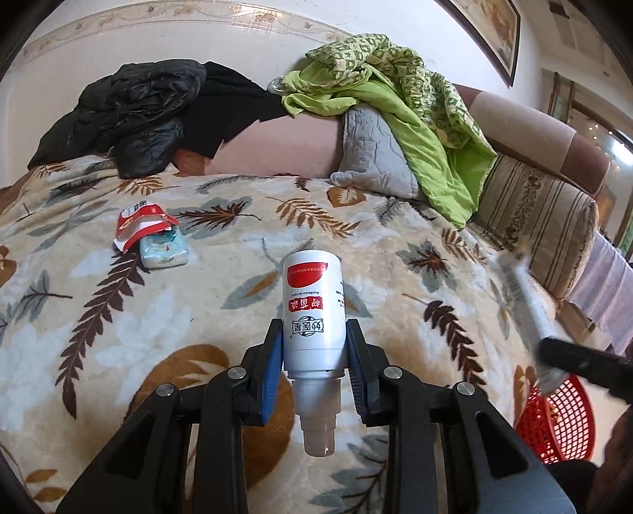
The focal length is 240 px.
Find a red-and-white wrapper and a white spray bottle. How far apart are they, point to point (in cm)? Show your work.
Red-and-white wrapper: pixel (146, 218), depth ≈ 23.8 cm
White spray bottle: pixel (315, 359), depth ≈ 9.4 cm
Difference across the image ≈ 22.4 cm
Depth difference = 23.8 - 9.4 = 14.4 cm
Total distance = √(difference across the image² + depth difference²) = √(22.4² + 14.4²) = 26.6 cm
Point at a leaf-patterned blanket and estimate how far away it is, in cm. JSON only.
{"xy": [420, 311], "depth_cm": 27.4}
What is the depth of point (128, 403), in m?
0.109
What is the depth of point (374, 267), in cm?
33.4
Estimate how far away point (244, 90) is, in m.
0.543
